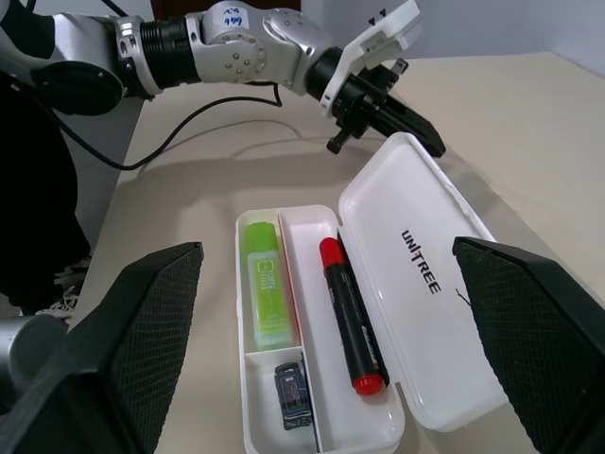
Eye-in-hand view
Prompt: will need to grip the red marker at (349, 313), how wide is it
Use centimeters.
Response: 2.0 cm.

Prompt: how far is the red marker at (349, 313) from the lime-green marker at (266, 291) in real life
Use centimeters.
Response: 5.8 cm.

